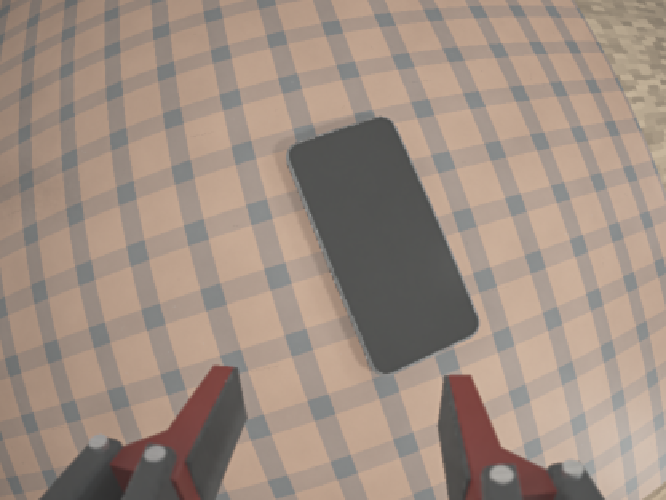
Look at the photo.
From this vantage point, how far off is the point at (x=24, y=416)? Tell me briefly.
The distance from the camera to the point at (x=24, y=416) is 0.228 m.
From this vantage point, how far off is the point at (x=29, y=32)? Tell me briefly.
The distance from the camera to the point at (x=29, y=32) is 0.277 m.
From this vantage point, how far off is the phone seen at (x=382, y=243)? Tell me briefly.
The distance from the camera to the phone seen at (x=382, y=243) is 0.253 m.
